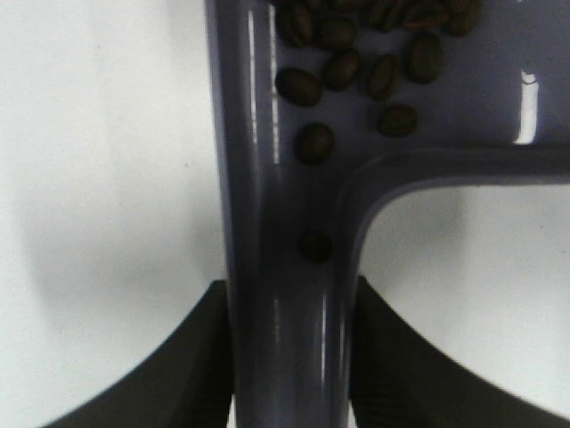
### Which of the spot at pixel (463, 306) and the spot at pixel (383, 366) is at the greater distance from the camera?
The spot at pixel (463, 306).

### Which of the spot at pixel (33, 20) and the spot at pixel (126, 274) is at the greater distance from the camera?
The spot at pixel (126, 274).

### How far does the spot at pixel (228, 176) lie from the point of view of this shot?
I'd say 12.7cm.

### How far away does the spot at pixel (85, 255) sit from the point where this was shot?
13.7cm or so.

